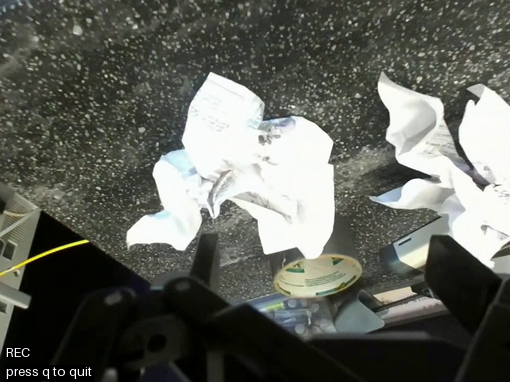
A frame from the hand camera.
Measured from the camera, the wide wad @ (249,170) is 25.5cm away.
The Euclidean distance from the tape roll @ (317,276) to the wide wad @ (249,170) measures 15.2cm.
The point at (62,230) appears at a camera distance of 77.3cm.
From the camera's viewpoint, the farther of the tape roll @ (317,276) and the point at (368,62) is the tape roll @ (317,276).
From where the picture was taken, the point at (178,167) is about 25.0cm away.
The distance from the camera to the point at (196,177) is 24.9cm.
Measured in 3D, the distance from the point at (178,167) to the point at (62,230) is 62.9cm.
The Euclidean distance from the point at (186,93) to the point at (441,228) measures 28.4cm.
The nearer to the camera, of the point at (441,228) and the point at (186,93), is the point at (186,93).
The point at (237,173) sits 25.2cm from the camera.
